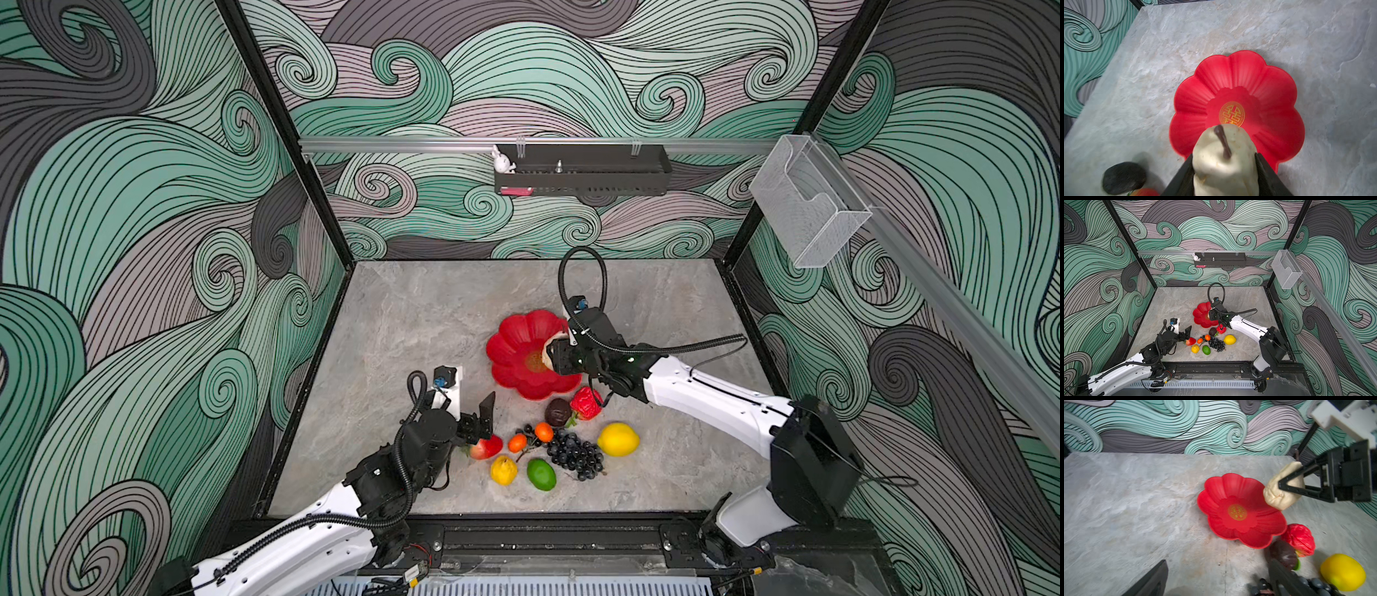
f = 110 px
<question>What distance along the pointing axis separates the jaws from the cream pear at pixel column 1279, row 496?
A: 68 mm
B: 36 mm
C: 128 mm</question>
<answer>C</answer>
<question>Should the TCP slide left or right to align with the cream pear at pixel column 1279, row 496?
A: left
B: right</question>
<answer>B</answer>
